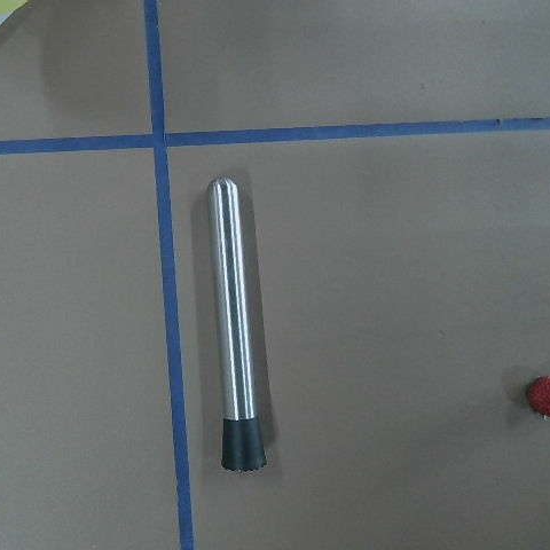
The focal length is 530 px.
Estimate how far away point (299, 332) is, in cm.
40.2
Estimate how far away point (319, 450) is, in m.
0.403
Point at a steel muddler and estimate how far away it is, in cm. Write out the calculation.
Pixel: (234, 325)
Edges: (229, 177), (244, 471)
Apparent size = sqrt((244 - 229)^2 + (471 - 177)^2) = 294 px
Physical size ≈ 20.9 cm
Distance from the camera = focal length * physical size / apparent size = 530 * 20.9 / 294 = 37.7 cm
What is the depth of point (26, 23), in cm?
38.6
